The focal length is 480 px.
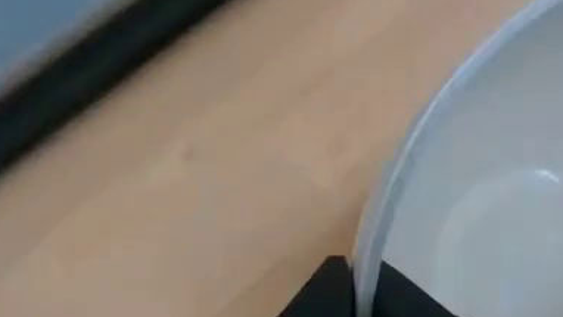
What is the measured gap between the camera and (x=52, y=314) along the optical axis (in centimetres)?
18.5

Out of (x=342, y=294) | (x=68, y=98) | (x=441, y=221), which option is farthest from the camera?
(x=68, y=98)

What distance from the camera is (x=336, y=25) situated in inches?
8.42

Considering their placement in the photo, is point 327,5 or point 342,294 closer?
point 342,294

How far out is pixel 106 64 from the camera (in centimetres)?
19.7

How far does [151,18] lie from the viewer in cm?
20.0

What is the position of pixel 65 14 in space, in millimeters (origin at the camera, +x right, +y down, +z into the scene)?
(-97, -64, 220)

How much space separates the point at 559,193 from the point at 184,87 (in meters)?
0.147

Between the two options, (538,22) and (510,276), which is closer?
(538,22)

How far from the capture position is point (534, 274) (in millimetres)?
132

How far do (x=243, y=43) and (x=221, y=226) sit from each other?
80 mm

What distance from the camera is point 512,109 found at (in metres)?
0.120

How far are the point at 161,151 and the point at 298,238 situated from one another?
68 mm

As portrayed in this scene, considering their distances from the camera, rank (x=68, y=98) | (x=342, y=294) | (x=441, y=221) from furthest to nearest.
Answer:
1. (x=68, y=98)
2. (x=441, y=221)
3. (x=342, y=294)

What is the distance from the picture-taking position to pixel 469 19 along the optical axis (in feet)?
0.702

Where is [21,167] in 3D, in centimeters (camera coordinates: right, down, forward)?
(-10.8, 0.4, 20.0)

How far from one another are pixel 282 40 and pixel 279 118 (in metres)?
0.036

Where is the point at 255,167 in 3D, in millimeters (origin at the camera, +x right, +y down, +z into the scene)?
(-11, 4, 199)

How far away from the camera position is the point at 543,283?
132 mm

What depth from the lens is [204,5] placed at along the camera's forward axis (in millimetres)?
208

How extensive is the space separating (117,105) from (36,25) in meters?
0.056

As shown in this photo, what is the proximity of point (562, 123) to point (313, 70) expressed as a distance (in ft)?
0.351
